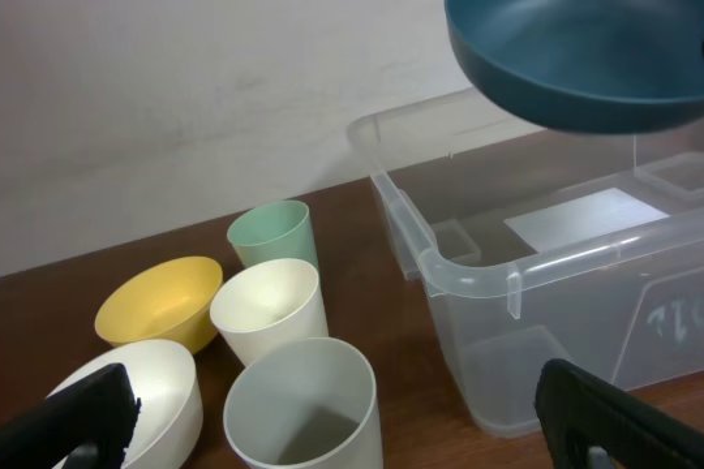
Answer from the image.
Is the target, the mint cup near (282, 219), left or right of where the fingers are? left
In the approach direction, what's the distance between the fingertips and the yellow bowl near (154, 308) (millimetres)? 282 millimetres
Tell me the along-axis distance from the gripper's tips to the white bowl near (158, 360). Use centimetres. 17.9 centimetres
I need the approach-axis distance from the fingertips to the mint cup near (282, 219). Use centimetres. 29.3 centimetres
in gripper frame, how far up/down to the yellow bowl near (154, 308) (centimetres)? 18.3 centimetres down
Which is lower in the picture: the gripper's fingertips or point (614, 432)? point (614, 432)
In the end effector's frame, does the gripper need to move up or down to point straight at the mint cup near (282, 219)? down
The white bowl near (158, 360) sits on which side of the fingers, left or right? left
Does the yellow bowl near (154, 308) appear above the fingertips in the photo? yes
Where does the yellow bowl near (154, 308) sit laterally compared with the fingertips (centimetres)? 18.9 centimetres left
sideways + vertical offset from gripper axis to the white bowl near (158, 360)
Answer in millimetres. 141 millimetres left; 158 millimetres down
